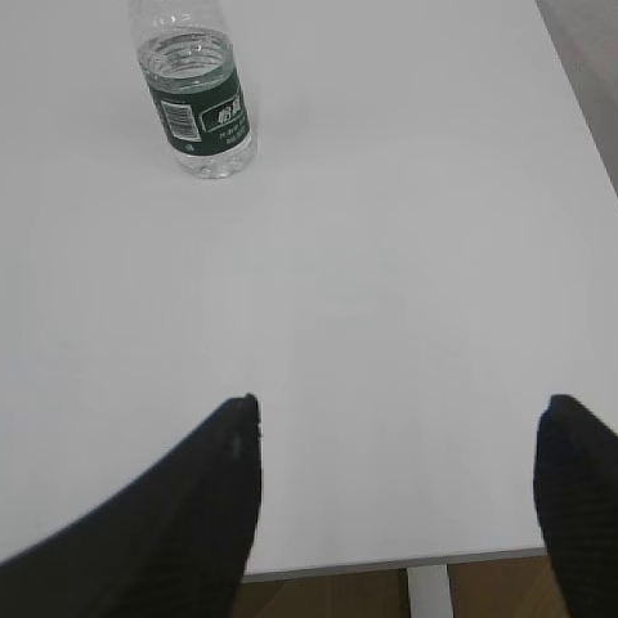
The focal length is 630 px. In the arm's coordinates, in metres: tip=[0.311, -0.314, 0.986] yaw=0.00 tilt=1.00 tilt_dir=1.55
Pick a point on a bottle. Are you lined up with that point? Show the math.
Bottle: at (195, 94)
Spot straight below the gripper: (374, 586)
Offset right in the picture ≈ -0.117 m
Offset up in the picture ≈ 0.281 m
Picture right, in the arm's axes = (cos(yaw), sin(yaw)) = (cos(0.00), sin(0.00)) = (1.000, 0.000)
Picture up, in the arm's axes = (-sin(yaw), cos(yaw)) = (0.000, 1.000)
Move = offset right × picture right + offset up × picture up = -0.117 × (1.000, 0.000) + 0.281 × (0.000, 1.000) = (-0.117, 0.281) m
Goal = tip + move = (0.311, -0.314) + (-0.117, 0.281) = (0.194, -0.033) m
Distance to move = √((-0.117)² + 0.281²) = 0.304 m
Lined up (within 0.02 m)? 0.304 ≥ 0.02, so no
